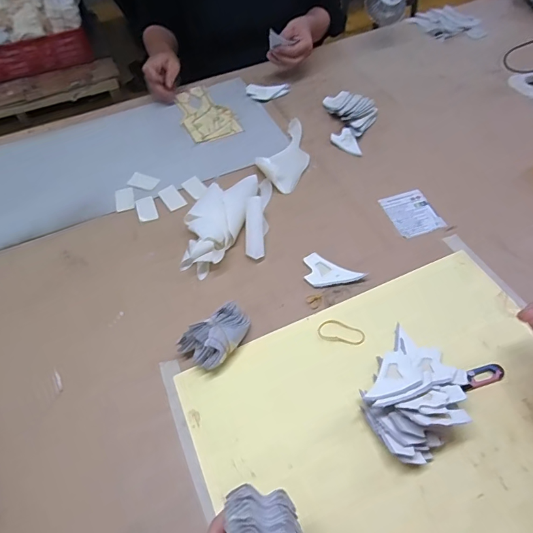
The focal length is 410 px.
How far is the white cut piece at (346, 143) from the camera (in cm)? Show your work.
Endpoints: (344, 126), (356, 156)
Real size ≈ 5.9 cm
Size in the image = √((356 - 344)² + (156 - 126)²) = 32 px
Depth = focal length · real size / size in the image = 410 · 5.9 / 32 = 75.6 cm
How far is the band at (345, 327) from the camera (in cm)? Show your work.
Endpoints: (317, 327), (365, 337)
Real size ≈ 6.3 cm
Size in the image = √((365 - 317)² + (337 - 327)²) = 49 px
Depth = focal length · real size / size in the image = 410 · 6.3 / 49 = 52.7 cm
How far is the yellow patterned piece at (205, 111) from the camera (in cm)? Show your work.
Endpoints: (197, 86), (215, 140)
Real size ≈ 11.9 cm
Size in the image = √((215 - 197)² + (140 - 86)²) = 57 px
Depth = focal length · real size / size in the image = 410 · 11.9 / 57 = 85.6 cm
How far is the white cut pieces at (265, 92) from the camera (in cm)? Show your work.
Endpoints: (245, 92), (289, 92)
Real size ≈ 9.2 cm
Size in the image = 289 - 245 = 44 px
Depth = focal length · real size / size in the image = 410 · 9.2 / 44 = 85.7 cm
